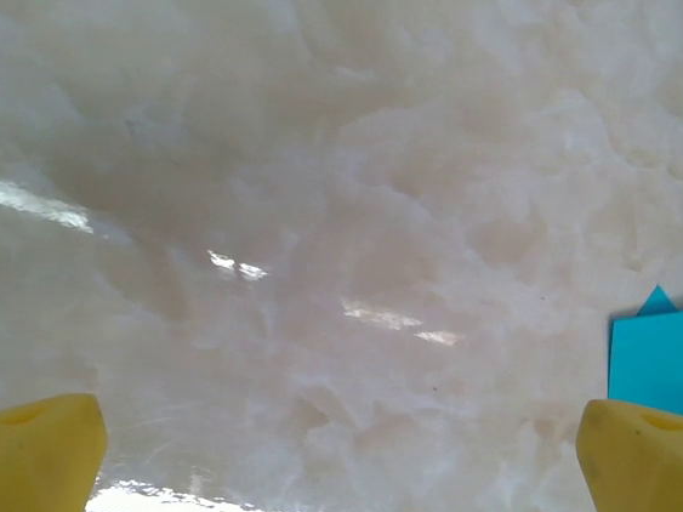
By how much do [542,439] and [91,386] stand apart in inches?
6.39

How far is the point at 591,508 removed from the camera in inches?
7.88

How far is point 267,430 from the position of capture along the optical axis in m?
0.15

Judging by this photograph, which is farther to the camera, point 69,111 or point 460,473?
point 460,473

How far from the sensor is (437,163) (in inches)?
6.32

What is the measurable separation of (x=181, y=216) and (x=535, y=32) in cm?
13.9

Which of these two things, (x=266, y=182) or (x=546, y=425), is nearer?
(x=266, y=182)

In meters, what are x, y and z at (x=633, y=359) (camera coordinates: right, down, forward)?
(0.122, 0.043, 0.199)

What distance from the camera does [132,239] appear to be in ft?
0.42

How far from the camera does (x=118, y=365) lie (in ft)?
0.43

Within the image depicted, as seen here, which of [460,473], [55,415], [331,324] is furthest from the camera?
[460,473]

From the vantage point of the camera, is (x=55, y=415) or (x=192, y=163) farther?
(x=192, y=163)

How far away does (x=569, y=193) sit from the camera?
0.18 meters

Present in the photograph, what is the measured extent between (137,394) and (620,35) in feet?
0.70

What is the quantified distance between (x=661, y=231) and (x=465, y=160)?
0.10 m

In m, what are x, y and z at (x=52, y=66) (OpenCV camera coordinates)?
(-0.074, -0.048, 0.119)

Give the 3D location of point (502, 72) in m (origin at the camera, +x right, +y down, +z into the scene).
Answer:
(0.057, -0.065, 0.166)

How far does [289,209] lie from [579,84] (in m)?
0.12

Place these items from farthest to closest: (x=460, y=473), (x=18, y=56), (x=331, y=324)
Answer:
(x=460, y=473)
(x=331, y=324)
(x=18, y=56)

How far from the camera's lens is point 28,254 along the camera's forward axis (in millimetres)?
121

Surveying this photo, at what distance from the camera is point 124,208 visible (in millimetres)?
128

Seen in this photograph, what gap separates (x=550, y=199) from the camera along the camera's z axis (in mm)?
179
